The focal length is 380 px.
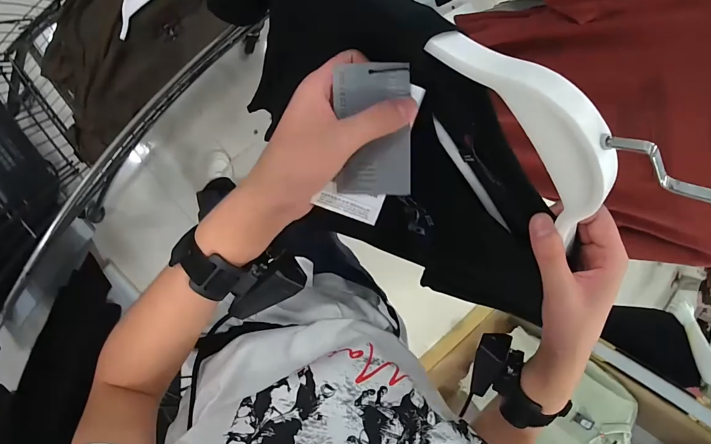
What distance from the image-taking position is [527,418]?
10.89 inches

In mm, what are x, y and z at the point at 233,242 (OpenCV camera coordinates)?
(-83, 13, 250)

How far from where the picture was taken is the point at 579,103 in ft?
0.49

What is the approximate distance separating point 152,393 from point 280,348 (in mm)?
126

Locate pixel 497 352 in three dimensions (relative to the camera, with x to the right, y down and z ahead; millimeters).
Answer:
(125, 113, 305)

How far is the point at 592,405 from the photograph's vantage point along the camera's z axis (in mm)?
1075

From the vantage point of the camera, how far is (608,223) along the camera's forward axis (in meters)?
0.22

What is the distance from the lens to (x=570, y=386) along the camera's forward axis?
0.802 ft

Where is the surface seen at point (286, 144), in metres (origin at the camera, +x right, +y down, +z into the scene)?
(-0.043, -0.049, 0.233)

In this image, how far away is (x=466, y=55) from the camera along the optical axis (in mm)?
178

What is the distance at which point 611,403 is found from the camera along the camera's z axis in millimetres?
1059

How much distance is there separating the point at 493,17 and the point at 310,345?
2.315ft

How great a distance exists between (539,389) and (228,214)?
27.5 centimetres

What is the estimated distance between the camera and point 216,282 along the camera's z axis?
0.26m

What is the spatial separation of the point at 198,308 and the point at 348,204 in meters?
0.15

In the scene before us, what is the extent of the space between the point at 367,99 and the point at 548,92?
12.3 cm

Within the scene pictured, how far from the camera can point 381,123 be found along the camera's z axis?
235mm
